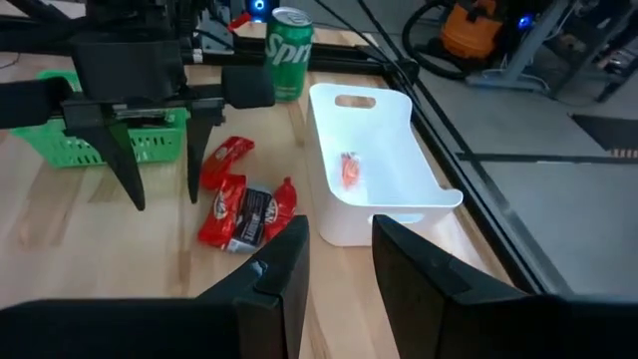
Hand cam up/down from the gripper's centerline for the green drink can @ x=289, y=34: Up.
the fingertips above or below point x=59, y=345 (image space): Above.
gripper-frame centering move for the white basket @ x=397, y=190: Right 3.6 inches, then down 4.2 inches.
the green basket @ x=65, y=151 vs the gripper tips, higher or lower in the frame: Higher.
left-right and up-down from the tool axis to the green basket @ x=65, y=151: Left 10.3 inches, then down 1.3 inches.
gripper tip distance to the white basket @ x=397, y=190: 12.5 inches.
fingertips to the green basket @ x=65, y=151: 13.4 inches.
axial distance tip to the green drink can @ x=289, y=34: 14.2 inches.
